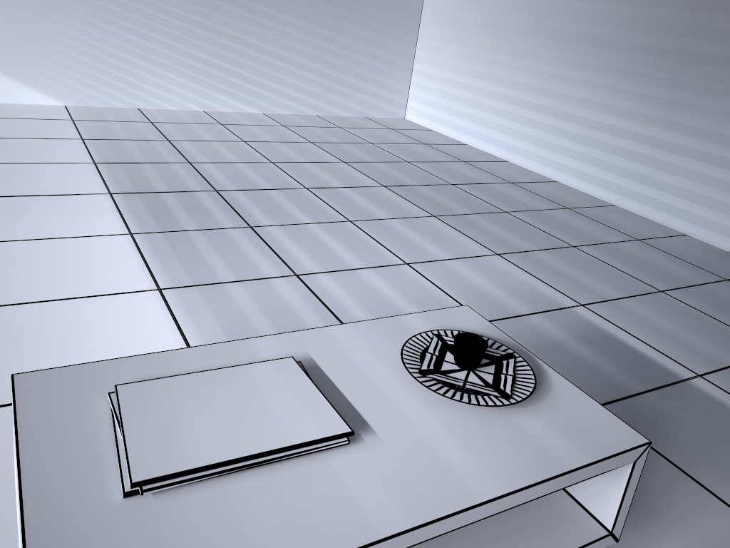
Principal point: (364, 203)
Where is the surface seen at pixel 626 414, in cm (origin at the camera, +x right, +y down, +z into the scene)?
(89, 72, 215)

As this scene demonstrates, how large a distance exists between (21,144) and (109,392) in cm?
346

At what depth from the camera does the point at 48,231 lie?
2.91 m

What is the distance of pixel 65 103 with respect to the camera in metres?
5.42

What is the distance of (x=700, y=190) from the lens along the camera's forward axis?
4235mm

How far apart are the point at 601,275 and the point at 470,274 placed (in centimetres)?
78

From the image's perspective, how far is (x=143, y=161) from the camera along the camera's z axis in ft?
13.7

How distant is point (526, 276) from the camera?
3.21 metres

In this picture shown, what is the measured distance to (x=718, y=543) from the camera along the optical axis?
1645 millimetres

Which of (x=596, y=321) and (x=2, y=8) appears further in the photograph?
(x=2, y=8)

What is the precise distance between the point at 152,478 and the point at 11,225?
2309 mm

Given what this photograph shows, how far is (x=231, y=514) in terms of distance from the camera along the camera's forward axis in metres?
1.02

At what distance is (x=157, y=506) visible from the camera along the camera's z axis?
3.35 feet

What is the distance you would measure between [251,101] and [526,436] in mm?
5347

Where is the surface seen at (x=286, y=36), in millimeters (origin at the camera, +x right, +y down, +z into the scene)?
(-777, -1649, 6198)

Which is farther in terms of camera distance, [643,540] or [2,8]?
[2,8]

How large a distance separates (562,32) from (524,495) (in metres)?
4.66

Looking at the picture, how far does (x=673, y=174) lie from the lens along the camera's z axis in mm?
4400

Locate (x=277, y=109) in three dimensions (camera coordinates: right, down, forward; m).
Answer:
(-0.89, -0.96, 6.41)

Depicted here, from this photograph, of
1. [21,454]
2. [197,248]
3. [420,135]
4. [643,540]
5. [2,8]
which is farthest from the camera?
[420,135]

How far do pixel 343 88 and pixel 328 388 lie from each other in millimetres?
5563

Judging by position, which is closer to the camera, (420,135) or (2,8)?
(2,8)

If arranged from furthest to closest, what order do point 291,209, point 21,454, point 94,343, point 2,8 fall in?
point 2,8 → point 291,209 → point 94,343 → point 21,454
